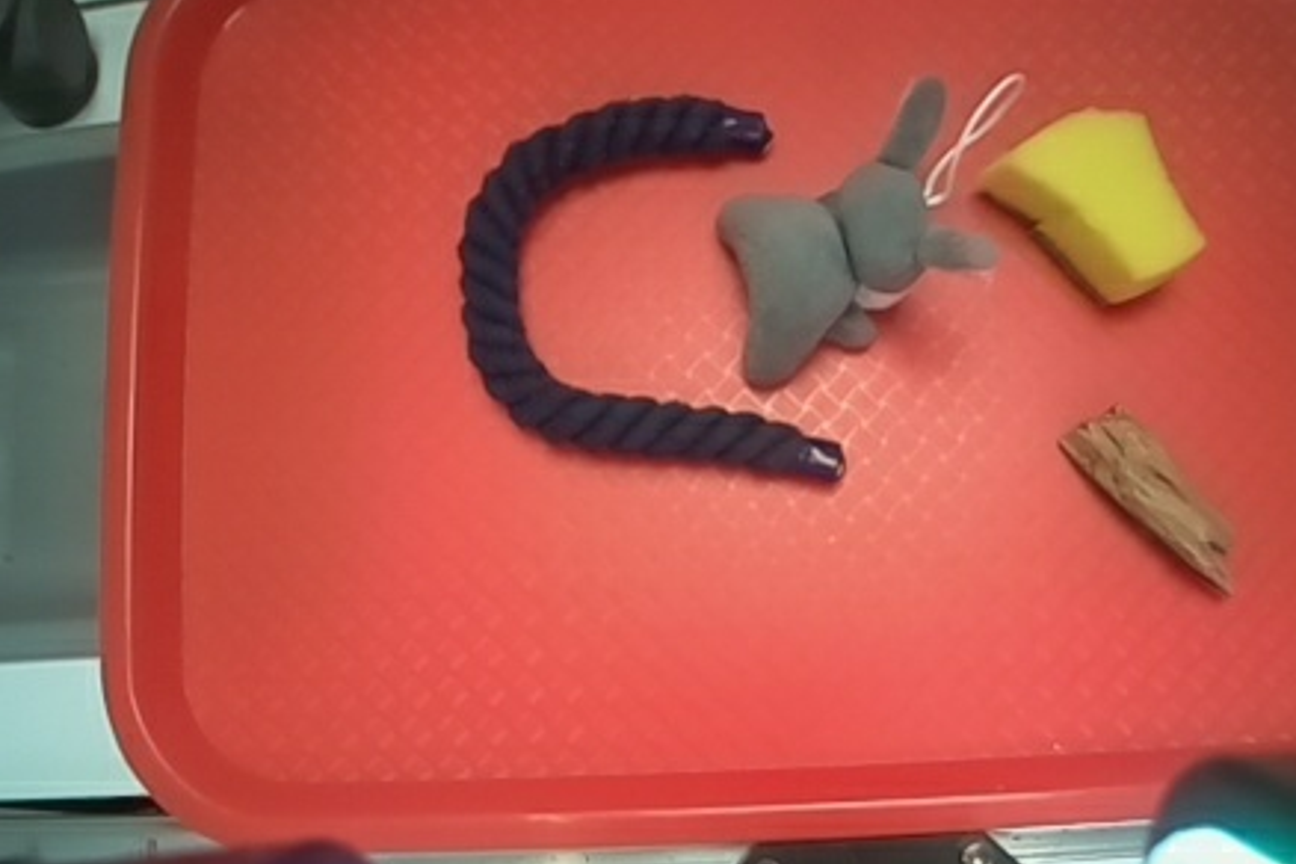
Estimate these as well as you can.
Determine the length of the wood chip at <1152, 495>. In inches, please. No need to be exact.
2

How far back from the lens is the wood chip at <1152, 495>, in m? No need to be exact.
0.27

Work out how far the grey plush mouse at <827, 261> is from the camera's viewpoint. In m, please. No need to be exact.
0.26

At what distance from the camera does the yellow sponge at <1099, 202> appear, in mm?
271

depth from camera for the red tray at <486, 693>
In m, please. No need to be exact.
0.29

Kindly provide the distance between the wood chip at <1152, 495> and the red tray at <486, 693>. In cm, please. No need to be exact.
20

